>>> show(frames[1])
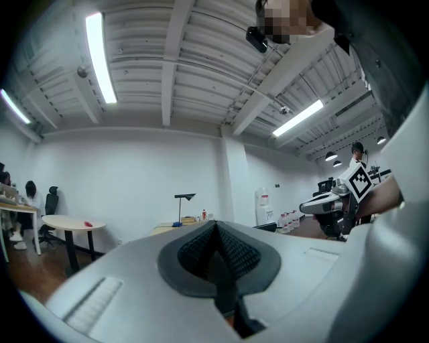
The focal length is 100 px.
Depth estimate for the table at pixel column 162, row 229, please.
The depth of the table at pixel column 162, row 229 is 111 cm.
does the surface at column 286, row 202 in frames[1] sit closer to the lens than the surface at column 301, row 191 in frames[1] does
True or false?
True.
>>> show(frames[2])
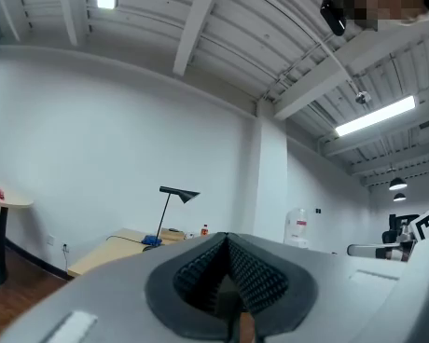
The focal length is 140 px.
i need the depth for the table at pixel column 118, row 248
In camera coordinates, the table at pixel column 118, row 248 has a depth of 73 cm.
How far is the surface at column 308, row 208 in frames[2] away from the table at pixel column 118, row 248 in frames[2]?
The surface at column 308, row 208 in frames[2] and the table at pixel column 118, row 248 in frames[2] are 291 cm apart.
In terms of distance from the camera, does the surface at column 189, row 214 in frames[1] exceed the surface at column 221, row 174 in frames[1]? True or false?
False.
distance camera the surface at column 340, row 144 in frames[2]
Seen from the camera, the surface at column 340, row 144 in frames[2] lies at a depth of 258 cm.
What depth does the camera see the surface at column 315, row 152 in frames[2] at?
The surface at column 315, row 152 in frames[2] appears at a camera distance of 267 cm.
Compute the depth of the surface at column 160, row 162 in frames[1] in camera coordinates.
The z-distance from the camera to the surface at column 160, row 162 in frames[1] is 187 cm.
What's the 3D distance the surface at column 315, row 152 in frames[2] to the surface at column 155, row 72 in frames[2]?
The estimated distance from the surface at column 155, row 72 in frames[2] to the surface at column 315, row 152 in frames[2] is 342 cm.
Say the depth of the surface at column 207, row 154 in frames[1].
The surface at column 207, row 154 in frames[1] has a depth from the camera of 232 cm.
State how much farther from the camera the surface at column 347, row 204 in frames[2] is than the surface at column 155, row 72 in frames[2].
Seen from the camera, the surface at column 347, row 204 in frames[2] lies further off than the surface at column 155, row 72 in frames[2] by about 157 cm.
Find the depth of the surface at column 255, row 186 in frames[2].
Measured from the camera, the surface at column 255, row 186 in frames[2] is 173 cm away.
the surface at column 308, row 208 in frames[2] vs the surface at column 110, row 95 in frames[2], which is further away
In terms of distance to the camera, between the surface at column 308, row 208 in frames[2] and the surface at column 110, row 95 in frames[2] the larger belongs to the surface at column 308, row 208 in frames[2].
